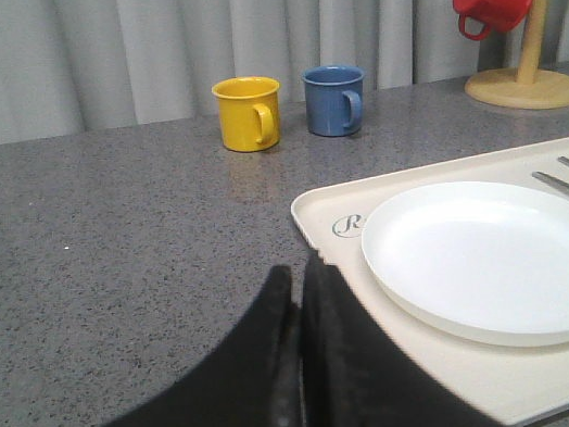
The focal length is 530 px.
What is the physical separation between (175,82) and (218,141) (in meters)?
0.115

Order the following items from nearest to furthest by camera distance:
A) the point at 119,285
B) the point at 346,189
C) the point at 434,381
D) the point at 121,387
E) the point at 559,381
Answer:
the point at 434,381, the point at 559,381, the point at 121,387, the point at 119,285, the point at 346,189

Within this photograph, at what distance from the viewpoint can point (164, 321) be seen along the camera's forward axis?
36.8 cm

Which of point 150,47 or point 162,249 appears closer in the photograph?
point 162,249

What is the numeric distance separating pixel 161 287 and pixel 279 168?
0.208 metres

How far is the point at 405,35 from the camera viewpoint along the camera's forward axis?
0.740 metres

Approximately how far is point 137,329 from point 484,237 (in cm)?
26.7

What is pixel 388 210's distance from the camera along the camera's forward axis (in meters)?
0.437

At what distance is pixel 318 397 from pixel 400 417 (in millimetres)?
26

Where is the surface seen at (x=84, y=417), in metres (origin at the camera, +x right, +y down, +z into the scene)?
(-0.109, 0.111, 0.305)

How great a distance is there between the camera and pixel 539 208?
430 millimetres

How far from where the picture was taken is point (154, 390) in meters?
0.317

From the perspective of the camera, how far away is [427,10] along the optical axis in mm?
743

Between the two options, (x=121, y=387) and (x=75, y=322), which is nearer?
(x=121, y=387)

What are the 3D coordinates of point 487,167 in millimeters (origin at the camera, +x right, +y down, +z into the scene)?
(202, -45, 523)

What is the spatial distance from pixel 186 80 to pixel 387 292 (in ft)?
1.485

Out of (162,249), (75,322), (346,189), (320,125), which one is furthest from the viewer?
(320,125)

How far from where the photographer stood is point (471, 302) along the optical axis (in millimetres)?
354

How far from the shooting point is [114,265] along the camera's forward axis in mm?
429

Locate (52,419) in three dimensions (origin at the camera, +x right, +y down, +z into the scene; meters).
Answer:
(-0.126, 0.112, 0.305)

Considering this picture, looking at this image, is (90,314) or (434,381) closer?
(434,381)

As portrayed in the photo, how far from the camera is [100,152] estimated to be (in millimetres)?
638

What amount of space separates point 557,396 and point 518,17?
492 millimetres
